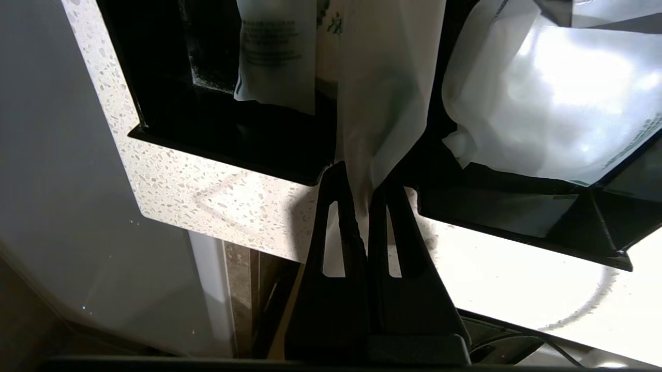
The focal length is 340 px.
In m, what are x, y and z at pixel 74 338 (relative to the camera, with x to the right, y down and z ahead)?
(-0.939, 0.552, 1.237)

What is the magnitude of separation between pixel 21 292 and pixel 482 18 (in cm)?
142.5

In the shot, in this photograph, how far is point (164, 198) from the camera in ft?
0.844

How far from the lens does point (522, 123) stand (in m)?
0.117

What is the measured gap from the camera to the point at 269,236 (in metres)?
0.258

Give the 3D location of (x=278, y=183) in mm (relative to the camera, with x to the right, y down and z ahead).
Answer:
(-32, -4, 217)

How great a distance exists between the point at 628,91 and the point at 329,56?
0.347 ft

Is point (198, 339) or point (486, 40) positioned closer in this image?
point (486, 40)

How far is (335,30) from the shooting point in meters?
0.133

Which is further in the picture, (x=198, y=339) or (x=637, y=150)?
(x=198, y=339)

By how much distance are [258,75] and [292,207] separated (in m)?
0.106

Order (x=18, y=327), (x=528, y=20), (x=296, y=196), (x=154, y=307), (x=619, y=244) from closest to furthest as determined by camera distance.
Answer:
(x=528, y=20), (x=619, y=244), (x=296, y=196), (x=154, y=307), (x=18, y=327)

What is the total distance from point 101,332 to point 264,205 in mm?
1354

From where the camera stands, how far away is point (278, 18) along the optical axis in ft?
0.418

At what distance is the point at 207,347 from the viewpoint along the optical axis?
0.986 metres

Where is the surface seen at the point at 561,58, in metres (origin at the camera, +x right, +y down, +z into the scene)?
(0.076, -0.043, 0.108)

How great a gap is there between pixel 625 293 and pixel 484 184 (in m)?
0.144

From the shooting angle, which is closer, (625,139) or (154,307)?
(625,139)

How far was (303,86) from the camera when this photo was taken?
0.143 m

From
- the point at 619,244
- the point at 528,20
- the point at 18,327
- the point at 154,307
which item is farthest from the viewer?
the point at 18,327

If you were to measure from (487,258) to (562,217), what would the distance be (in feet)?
0.262

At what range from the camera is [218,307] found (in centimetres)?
78.8

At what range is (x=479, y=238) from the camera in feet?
0.682
